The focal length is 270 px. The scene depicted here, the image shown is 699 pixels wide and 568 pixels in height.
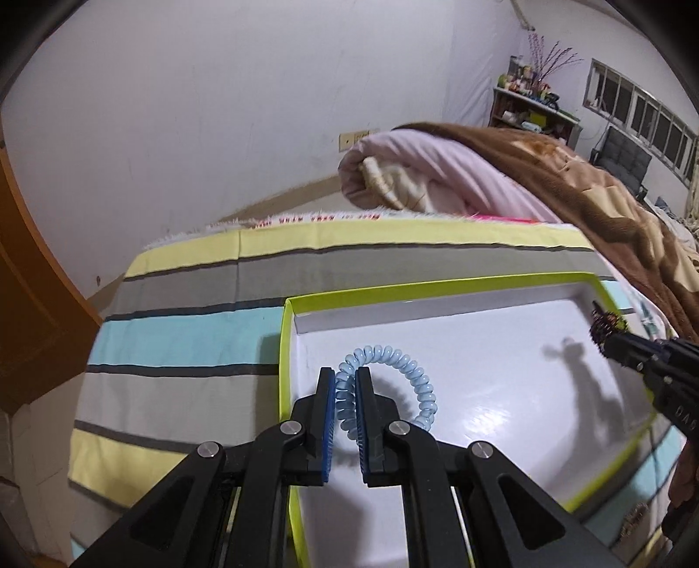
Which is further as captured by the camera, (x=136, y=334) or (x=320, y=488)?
(x=136, y=334)

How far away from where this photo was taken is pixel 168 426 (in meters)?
0.127

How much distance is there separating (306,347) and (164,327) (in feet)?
0.381

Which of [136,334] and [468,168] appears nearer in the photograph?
[136,334]

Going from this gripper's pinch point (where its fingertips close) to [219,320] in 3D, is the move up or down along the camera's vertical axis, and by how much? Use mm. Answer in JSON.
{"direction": "up", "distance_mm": 24}

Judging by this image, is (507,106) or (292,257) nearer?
(292,257)

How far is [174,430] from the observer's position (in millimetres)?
126

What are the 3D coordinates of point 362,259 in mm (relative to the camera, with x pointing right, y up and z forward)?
(13, 38, 217)

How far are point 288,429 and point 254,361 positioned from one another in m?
0.092

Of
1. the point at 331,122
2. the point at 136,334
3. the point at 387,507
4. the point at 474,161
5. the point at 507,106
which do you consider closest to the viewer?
the point at 387,507

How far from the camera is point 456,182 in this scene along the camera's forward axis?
40.8 centimetres

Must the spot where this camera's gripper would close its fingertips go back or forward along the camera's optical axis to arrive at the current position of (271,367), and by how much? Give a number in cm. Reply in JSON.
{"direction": "forward", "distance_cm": 2.7}

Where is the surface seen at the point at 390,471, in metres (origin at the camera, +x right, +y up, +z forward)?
(0.012, -0.047, 0.065)

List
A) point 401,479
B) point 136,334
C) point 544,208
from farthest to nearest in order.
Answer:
point 544,208 → point 136,334 → point 401,479

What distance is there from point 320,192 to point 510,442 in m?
1.280

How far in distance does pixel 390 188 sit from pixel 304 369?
426 millimetres

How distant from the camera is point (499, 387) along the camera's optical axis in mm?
147

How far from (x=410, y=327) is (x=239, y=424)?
0.124m

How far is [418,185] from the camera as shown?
17.67 inches

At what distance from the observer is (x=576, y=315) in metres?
0.183

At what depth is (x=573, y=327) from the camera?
0.572ft

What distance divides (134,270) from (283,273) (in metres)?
0.171

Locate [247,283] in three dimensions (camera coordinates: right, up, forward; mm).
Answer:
(-77, 17, 199)

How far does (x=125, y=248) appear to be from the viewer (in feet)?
2.564

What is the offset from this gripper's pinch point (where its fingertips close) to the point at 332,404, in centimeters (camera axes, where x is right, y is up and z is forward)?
(-0.5, -0.2, -3.4)

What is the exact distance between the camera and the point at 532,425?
0.129m

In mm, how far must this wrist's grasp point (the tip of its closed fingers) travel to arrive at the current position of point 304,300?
49
